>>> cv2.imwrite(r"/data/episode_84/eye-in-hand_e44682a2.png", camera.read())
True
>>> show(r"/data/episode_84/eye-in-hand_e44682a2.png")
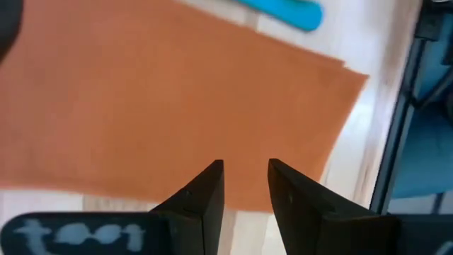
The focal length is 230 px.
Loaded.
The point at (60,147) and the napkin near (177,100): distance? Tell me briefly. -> Approximately 2.7 inches.
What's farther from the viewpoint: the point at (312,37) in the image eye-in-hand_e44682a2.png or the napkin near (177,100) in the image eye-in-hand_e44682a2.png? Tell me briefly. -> Probably the point at (312,37) in the image eye-in-hand_e44682a2.png.
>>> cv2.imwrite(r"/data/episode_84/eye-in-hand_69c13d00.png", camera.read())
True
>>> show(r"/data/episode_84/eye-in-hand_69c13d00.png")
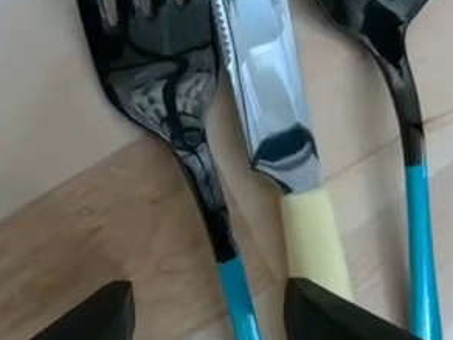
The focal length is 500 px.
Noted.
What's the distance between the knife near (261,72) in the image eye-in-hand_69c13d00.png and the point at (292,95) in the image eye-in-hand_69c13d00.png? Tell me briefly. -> Somewhere around 0.3 inches.
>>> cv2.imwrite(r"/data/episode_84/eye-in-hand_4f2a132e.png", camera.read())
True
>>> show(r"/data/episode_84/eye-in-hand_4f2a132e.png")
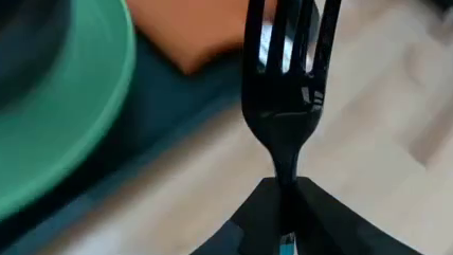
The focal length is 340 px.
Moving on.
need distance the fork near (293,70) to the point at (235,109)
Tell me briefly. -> Approximately 6.9 inches.
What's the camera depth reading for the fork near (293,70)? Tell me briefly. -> Close to 3.8 inches.
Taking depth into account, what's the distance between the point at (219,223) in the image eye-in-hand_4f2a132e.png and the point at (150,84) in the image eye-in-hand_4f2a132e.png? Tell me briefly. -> Straight line: 4.7 inches.
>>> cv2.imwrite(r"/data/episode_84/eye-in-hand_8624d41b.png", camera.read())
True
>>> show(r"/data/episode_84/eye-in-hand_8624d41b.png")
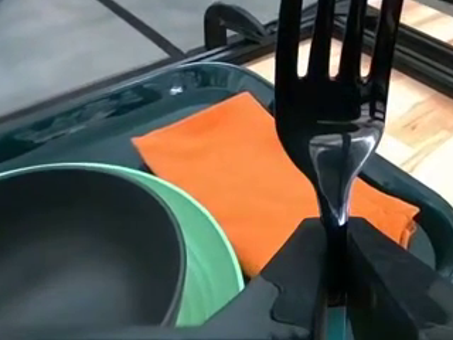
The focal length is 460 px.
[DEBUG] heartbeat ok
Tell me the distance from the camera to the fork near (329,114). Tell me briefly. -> Depth: 3.9 inches.
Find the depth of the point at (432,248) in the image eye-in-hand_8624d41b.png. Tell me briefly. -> Its depth is about 12.8 inches.
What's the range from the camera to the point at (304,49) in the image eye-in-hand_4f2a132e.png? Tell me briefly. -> It's 3.8 inches away.
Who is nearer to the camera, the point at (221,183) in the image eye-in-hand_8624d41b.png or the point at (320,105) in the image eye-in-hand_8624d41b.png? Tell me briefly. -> The point at (320,105) in the image eye-in-hand_8624d41b.png is nearer.
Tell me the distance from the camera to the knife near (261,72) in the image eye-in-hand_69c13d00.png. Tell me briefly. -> Roughly 4.0 inches.
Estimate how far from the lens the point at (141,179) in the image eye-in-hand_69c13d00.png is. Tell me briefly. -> 3.9 inches.
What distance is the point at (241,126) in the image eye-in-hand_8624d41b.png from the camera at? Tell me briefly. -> Close to 16.7 inches.
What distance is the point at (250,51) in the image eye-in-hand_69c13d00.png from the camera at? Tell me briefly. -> Around 3.9 inches.
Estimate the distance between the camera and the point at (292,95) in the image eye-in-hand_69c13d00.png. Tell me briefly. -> It's about 4.1 inches away.
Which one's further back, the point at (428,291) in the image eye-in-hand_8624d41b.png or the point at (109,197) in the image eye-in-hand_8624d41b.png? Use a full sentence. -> The point at (109,197) in the image eye-in-hand_8624d41b.png, it's more distant.
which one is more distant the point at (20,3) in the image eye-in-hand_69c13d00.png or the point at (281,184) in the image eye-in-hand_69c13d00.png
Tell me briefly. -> The point at (281,184) in the image eye-in-hand_69c13d00.png, I'd say.
